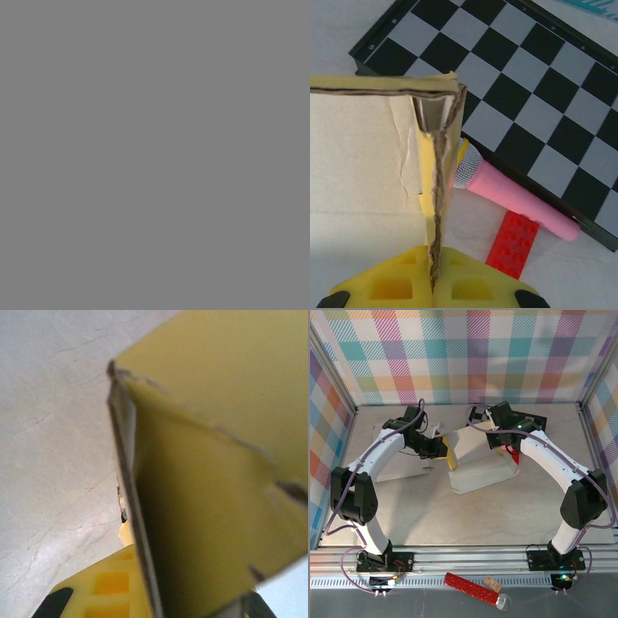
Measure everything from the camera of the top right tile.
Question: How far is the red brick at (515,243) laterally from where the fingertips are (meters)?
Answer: 0.087 m to the right

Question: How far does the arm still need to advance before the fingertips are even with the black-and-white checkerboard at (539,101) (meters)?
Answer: about 0.210 m

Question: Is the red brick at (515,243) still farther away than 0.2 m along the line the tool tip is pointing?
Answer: no

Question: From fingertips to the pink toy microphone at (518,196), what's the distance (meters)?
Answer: about 0.194 m

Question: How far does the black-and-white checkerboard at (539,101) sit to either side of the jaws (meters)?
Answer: 0.115 m to the right

